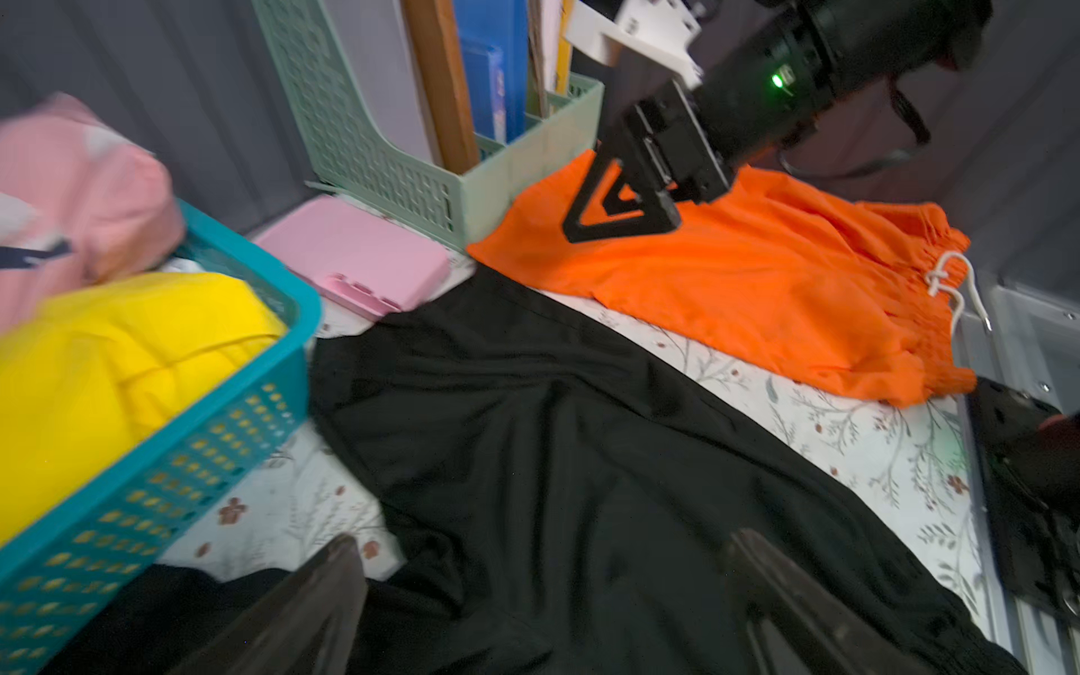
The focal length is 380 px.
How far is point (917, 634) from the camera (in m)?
0.233
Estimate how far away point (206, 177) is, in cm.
39.8
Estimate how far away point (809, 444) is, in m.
0.323
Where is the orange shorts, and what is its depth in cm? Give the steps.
Position in the image: (759, 281)
Endpoints: (502, 221), (951, 313)
Apparent size = sqrt((951 - 502)^2 + (313 - 221)^2) = 458 px
Physical size ≈ 49.9 cm
Depth = focal length * physical size / apparent size = 380 * 49.9 / 458 = 41.4 cm
